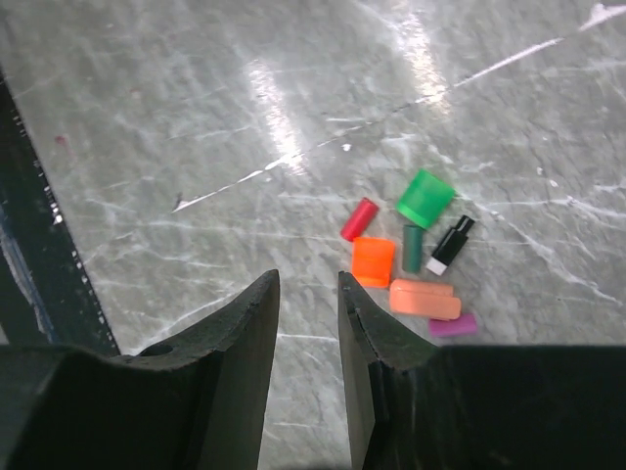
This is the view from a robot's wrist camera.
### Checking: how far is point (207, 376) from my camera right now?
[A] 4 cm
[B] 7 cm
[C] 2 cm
B

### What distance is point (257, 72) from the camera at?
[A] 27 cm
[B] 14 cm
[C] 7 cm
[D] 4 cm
A

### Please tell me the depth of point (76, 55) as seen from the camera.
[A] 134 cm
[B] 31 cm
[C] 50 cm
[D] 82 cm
B

